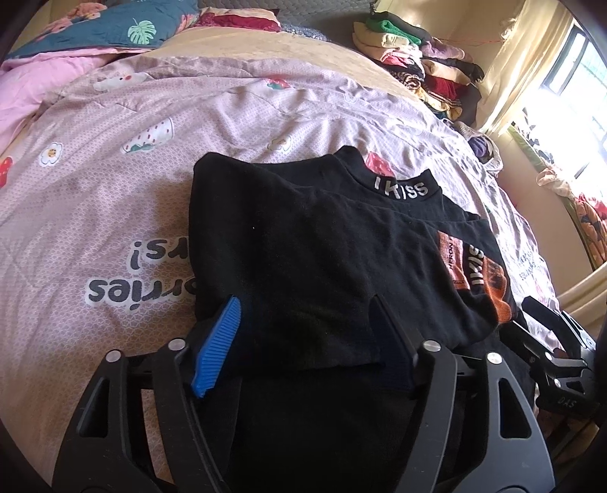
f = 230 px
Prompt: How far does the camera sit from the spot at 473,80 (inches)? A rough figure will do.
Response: 45 in

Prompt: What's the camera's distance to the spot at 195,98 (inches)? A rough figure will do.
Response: 10 in

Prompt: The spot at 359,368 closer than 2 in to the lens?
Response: No

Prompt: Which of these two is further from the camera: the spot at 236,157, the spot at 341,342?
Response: The spot at 236,157

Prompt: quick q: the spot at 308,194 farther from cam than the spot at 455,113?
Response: No

